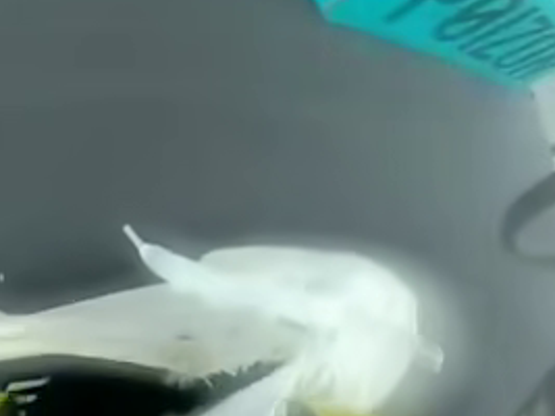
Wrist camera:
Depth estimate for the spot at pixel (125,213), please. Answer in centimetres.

19.7 centimeters

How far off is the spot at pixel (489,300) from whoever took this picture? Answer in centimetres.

38.6 centimeters

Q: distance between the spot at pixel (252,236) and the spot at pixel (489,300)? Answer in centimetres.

27.8 centimeters

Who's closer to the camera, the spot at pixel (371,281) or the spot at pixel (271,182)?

the spot at pixel (371,281)

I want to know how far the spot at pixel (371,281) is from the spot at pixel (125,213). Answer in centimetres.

12.5 centimeters

